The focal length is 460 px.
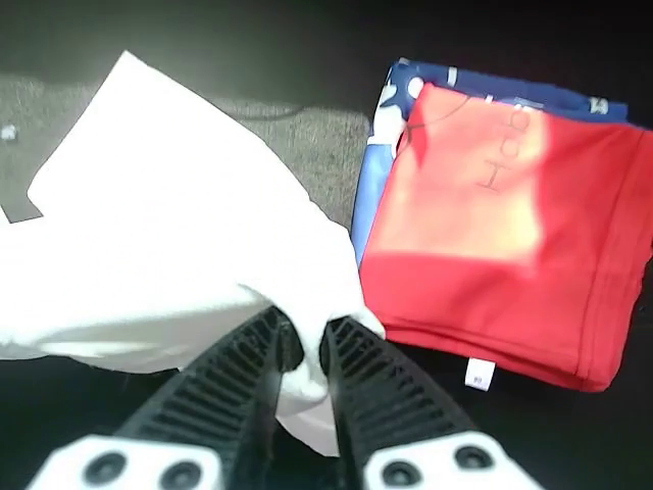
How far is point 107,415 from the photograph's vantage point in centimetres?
28.7

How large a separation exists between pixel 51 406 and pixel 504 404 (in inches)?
11.25

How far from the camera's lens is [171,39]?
1.022 feet

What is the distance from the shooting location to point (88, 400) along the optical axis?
0.942 ft

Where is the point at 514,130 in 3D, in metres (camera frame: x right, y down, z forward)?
(0.112, -0.063, 0.270)

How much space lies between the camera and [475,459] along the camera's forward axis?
0.077 meters

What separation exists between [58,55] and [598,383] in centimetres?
38.9

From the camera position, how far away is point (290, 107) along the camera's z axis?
0.311 m

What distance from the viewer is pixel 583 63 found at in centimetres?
32.8

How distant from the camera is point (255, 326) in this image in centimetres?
12.3

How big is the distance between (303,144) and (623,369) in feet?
0.849

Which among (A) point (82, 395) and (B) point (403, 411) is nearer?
(B) point (403, 411)

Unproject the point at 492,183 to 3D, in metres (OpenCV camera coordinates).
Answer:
(0.097, -0.032, 0.265)

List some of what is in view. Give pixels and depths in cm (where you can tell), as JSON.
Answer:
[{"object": "white shirt", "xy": [174, 265]}, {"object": "folded red shirt", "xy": [510, 246], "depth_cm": 26.1}, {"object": "folded blue shirt", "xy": [408, 86], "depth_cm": 28.6}]

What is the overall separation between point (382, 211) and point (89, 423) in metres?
0.221

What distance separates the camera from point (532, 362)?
266 mm

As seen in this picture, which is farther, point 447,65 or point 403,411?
point 447,65
